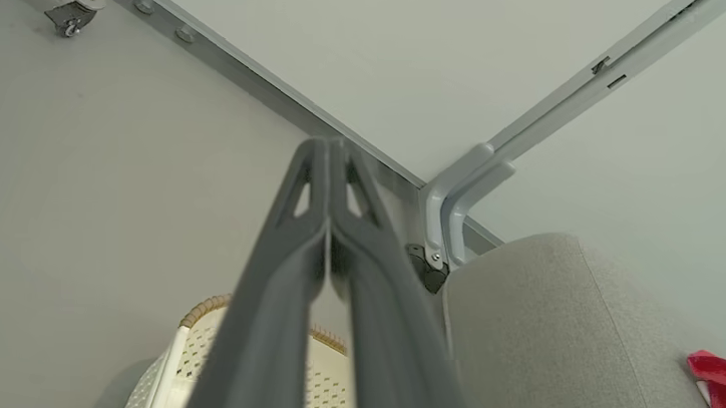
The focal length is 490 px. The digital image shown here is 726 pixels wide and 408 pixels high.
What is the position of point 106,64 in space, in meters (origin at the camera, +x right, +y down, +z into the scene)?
(-0.401, -0.217, 0.713)

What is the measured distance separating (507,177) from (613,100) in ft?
0.781

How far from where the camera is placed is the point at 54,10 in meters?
0.635

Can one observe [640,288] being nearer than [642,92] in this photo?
Yes

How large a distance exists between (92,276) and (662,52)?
0.939 m

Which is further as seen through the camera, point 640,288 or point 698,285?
point 698,285

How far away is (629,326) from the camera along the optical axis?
62.2cm

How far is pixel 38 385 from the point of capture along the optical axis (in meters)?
0.464

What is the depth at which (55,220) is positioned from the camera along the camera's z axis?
546mm

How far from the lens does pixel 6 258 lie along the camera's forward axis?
0.491 metres

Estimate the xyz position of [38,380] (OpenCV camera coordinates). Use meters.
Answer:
(-0.310, 0.171, 0.466)

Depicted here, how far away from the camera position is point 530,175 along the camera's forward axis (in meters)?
1.047

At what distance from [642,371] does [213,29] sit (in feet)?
2.560

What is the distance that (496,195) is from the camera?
108.9 cm

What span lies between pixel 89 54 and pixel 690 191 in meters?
1.176

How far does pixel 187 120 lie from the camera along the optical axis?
0.777 metres

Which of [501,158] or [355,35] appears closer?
[355,35]

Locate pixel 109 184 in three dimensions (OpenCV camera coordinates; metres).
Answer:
(-0.331, -0.024, 0.618)

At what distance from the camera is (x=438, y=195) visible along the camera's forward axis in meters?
1.047

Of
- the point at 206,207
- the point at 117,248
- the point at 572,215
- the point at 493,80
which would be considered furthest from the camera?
the point at 572,215

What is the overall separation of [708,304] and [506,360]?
0.959 meters

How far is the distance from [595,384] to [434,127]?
52.8cm

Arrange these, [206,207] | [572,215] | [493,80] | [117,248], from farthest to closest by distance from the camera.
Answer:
[572,215], [493,80], [206,207], [117,248]
